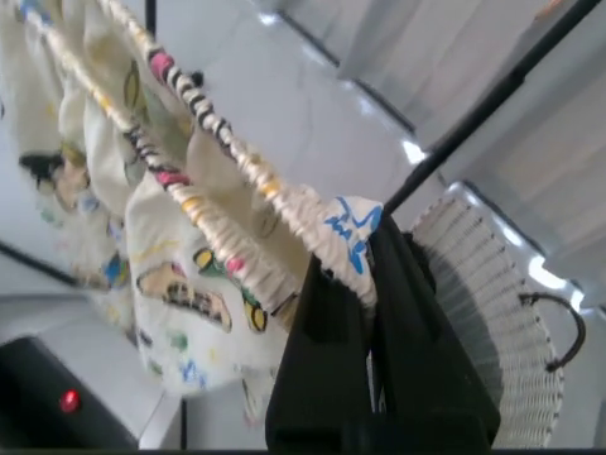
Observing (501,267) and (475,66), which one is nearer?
(501,267)

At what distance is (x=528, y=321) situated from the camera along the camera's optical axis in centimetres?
76.1

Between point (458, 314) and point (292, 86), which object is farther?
point (292, 86)

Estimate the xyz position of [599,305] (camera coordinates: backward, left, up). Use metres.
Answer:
(-1.329, -1.005, -0.264)

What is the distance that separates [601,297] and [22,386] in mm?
1601

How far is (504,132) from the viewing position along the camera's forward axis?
122.1cm

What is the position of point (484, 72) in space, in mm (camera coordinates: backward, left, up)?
(-1254, -569, 487)

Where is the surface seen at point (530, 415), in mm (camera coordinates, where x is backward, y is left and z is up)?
(-703, -406, -335)

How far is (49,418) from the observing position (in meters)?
0.612

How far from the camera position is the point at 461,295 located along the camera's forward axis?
91.7 centimetres

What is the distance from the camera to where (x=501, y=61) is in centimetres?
119.2

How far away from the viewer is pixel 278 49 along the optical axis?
1519 mm

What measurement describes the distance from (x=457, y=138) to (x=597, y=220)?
0.905m

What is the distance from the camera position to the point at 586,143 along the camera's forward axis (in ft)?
3.784

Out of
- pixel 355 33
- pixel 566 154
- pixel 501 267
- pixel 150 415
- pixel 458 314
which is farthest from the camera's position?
pixel 355 33

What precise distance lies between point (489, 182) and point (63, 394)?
1375 mm

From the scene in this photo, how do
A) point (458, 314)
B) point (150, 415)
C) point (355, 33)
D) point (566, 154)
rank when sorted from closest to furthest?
1. point (150, 415)
2. point (458, 314)
3. point (566, 154)
4. point (355, 33)

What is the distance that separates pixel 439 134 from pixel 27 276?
1276 millimetres

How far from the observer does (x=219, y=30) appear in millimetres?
1475

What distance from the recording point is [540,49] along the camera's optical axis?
54.0 cm

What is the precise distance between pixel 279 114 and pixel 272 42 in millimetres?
346

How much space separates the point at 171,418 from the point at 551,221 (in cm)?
132.3

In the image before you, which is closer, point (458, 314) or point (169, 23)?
point (458, 314)
